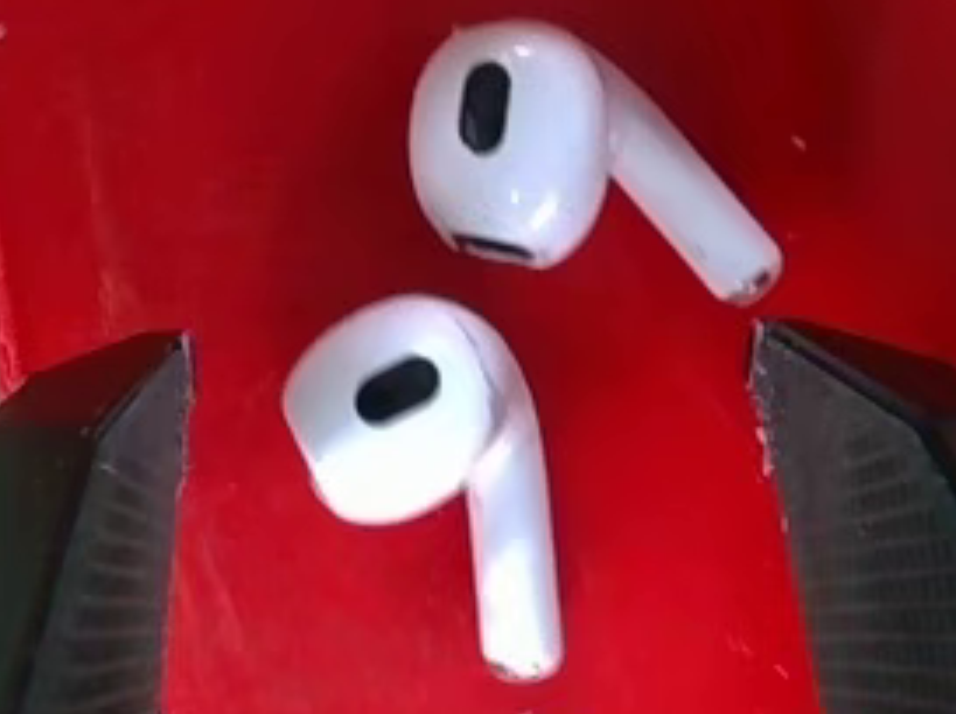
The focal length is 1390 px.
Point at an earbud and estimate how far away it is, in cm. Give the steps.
Position in the image: (407, 400)
Opposite edges: (360, 314), (542, 677)
Size in pixels = √((542 - 360)² + (677 - 314)²) = 406 px
Physical size ≈ 3.4 cm
Distance from the camera = focal length × physical size / size in pixels = 1390 × 3.4 / 406 = 11.6 cm
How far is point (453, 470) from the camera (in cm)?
11.0
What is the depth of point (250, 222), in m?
0.117
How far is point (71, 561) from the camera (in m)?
0.069
